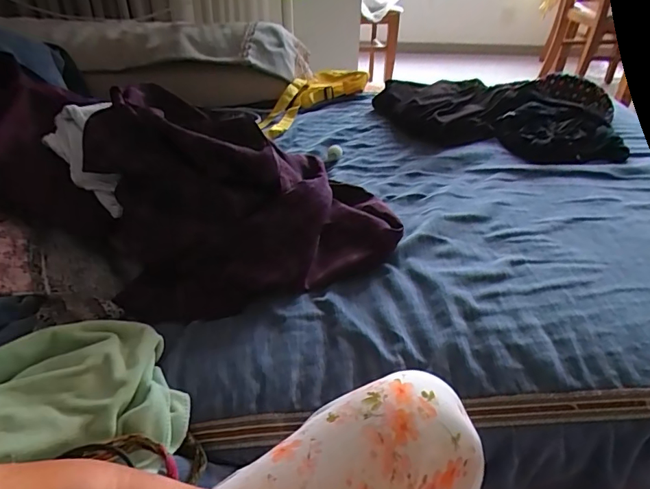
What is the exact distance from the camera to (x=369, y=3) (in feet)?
7.648

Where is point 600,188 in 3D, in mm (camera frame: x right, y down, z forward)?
(475, -96, 792)

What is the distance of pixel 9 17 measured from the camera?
1118mm

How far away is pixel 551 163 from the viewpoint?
852 millimetres

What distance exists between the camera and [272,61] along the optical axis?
3.596 feet

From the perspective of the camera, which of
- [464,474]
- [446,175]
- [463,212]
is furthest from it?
[446,175]

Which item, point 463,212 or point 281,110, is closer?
point 463,212

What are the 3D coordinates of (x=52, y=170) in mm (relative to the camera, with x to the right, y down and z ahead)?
(-353, -95, 594)

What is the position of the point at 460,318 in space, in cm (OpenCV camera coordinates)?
(15.3, 8.3, 51.8)

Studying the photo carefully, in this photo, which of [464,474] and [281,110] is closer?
[464,474]

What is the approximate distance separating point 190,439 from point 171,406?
0.119 ft

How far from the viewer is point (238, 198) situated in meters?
0.552

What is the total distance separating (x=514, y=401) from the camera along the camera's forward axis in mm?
462

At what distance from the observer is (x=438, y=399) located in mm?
338

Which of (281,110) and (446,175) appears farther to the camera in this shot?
(281,110)

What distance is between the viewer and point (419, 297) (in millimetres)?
553

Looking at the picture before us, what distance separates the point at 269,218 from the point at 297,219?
35 millimetres

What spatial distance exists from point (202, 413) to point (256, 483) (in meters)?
0.145

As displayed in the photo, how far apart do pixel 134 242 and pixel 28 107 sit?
26.0 centimetres

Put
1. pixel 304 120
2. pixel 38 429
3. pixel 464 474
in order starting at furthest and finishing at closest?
pixel 304 120
pixel 38 429
pixel 464 474

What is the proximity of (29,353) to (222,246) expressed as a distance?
21.8 cm

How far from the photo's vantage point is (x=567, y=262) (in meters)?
0.614

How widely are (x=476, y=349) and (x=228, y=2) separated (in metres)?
1.549
